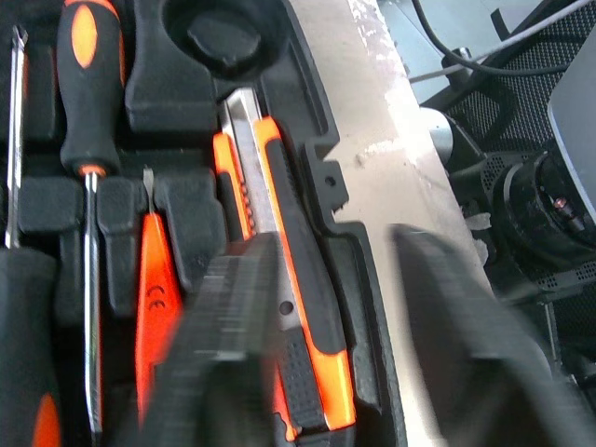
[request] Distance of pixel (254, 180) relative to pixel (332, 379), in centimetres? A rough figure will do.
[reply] That's roughly 8 cm.
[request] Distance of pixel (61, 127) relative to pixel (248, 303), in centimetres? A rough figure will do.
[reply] That's roughly 12 cm.
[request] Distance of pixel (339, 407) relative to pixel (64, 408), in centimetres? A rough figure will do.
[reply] That's roughly 8 cm.
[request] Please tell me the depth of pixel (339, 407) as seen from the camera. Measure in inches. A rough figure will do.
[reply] 5 in, roughly.
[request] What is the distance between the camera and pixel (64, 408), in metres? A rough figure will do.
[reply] I'd estimate 0.11 m.
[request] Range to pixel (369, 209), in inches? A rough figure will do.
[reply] It's roughly 7 in from the lens.
